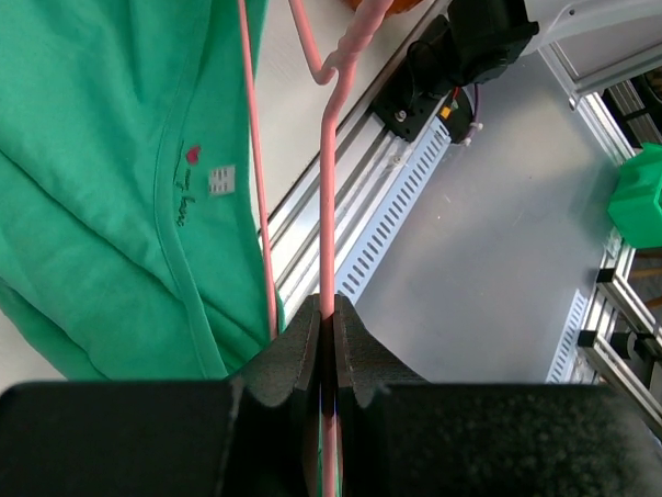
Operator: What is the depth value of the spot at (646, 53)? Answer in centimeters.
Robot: 67.9 centimeters
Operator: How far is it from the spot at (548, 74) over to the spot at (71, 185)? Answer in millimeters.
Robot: 759 millimeters
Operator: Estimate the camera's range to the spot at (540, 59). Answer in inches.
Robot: 28.3 inches
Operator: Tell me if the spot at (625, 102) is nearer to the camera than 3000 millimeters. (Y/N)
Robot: Y
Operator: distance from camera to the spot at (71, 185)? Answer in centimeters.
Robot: 23.7 centimeters
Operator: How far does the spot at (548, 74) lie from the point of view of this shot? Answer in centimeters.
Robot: 72.8 centimeters
